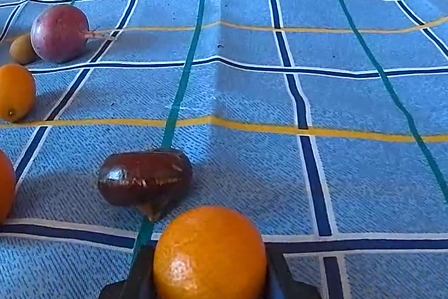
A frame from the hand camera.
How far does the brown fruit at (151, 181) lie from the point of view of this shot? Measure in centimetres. approximately 12.8 centimetres
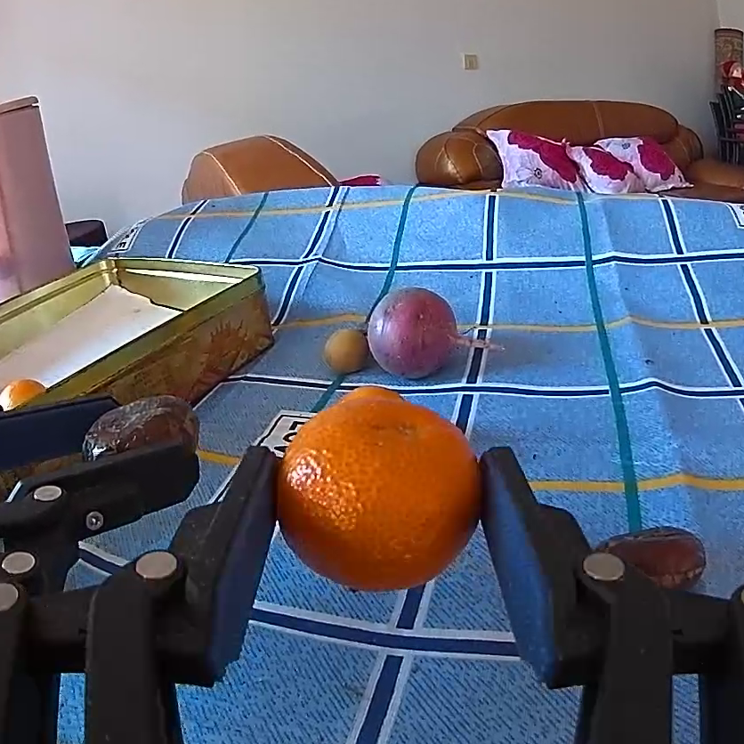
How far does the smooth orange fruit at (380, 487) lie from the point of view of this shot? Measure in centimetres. approximately 10.0 centimetres
